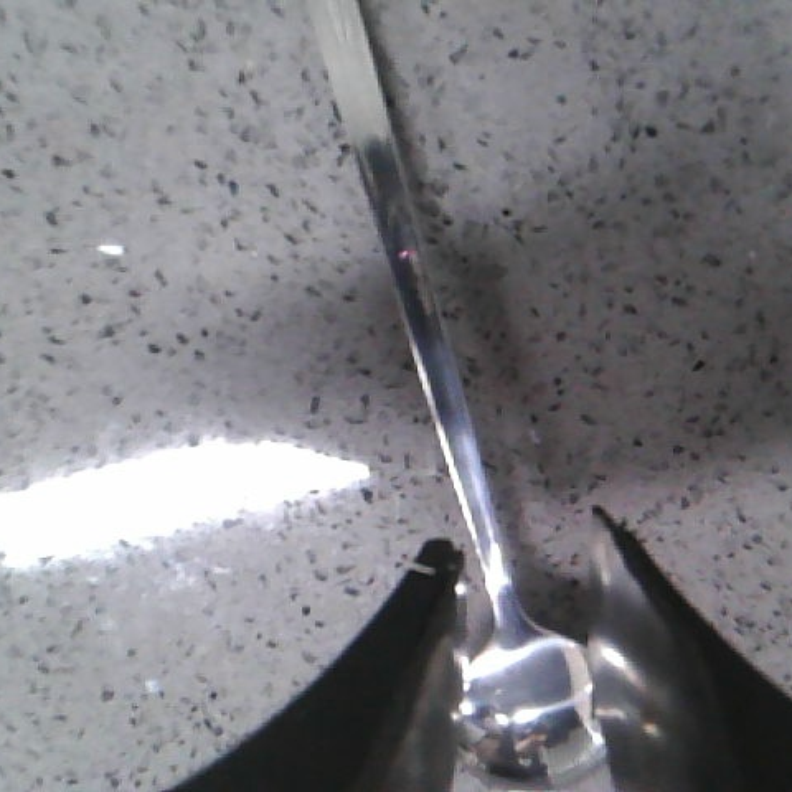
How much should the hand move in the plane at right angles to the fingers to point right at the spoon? Shift 0.0 centimetres left and 6.3 centimetres down.
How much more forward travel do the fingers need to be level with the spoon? Roughly 4.0 centimetres ahead of the tips.
